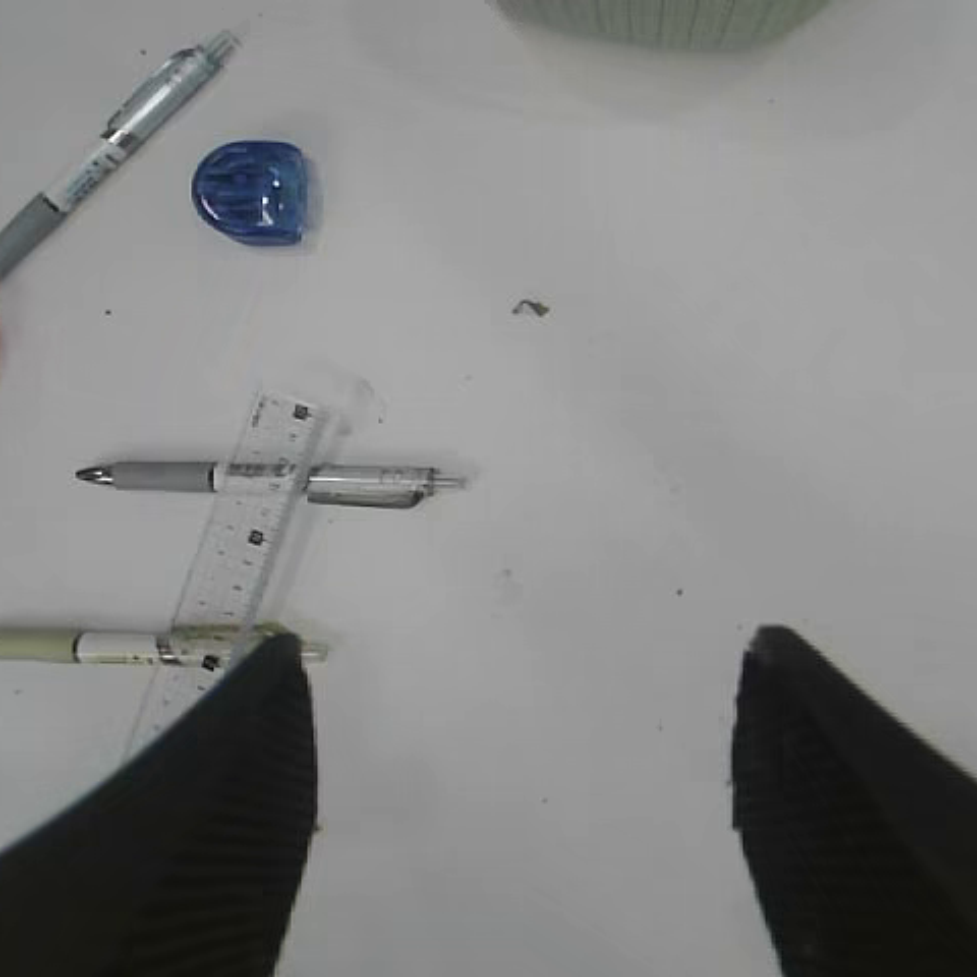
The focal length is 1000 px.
Before I do anything, I need to know how wide the blue pencil sharpener is.
0.042 meters
Work out how far the ruler is from the camera's viewpoint.
0.377 meters
